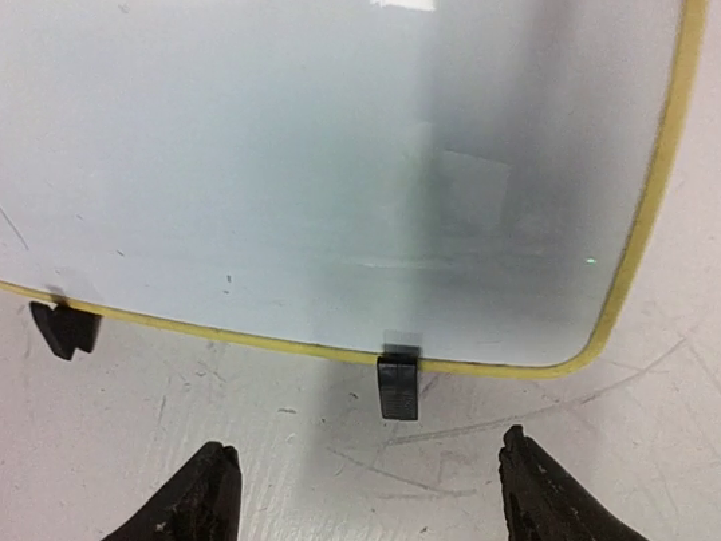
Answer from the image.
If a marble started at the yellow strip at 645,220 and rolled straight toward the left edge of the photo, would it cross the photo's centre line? Yes.
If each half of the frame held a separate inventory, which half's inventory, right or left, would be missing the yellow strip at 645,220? Left.
